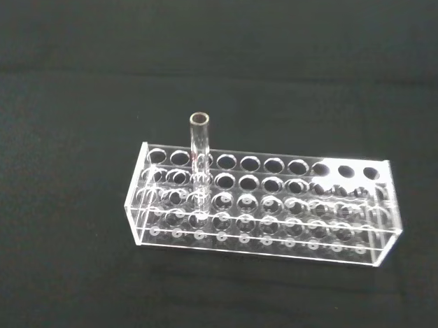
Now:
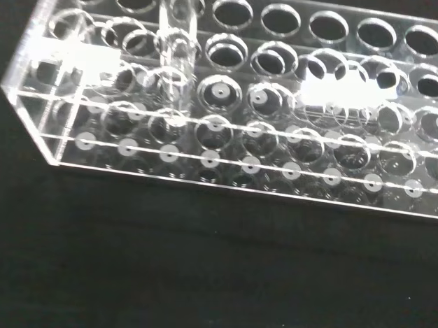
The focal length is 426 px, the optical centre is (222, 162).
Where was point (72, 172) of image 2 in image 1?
[148, 248]
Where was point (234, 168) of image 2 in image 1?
[235, 240]
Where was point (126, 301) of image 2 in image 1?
[180, 314]
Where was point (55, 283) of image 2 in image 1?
[143, 306]
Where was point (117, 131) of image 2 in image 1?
[172, 224]
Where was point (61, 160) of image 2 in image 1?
[142, 241]
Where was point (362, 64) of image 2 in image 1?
[290, 183]
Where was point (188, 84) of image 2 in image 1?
[207, 197]
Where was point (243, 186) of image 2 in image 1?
[241, 250]
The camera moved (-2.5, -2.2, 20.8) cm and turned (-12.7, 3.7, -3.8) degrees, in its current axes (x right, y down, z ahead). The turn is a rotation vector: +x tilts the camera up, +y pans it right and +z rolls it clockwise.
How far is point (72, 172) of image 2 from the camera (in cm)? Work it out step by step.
In image 1: (148, 248)
Lens distortion: small
Corrected for the turn = (148, 248) rotated by (12.7, -3.7, 3.8) degrees = (118, 147)
Shift in x = 118 - 72 = 46 px
Pixels from centre = 118 - 222 = -104 px
Depth = (focal length * move right - pixels from centre * move ahead) / shift = (426 * (-2.5) - (-104) * 20.8) / 46 = (-1065 - (-2163.2)) / 46 = 1098.2 / 46 = 23.9 cm
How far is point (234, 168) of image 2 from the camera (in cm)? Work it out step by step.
In image 1: (235, 240)
Lens distortion: small
Corrected for the turn = (235, 240) rotated by (12.7, -3.7, 3.8) degrees = (205, 145)
Shift in x = 205 - 234 = -29 px
Pixels from centre = 205 - 222 = -17 px
Depth = (focal length * move right - pixels from centre * move ahead) / shift = (426 * (-2.5) - (-17) * 20.8) / (-29) = (-1065 - (-353.6)) / (-29) = -711.4 / (-29) = 24.5 cm
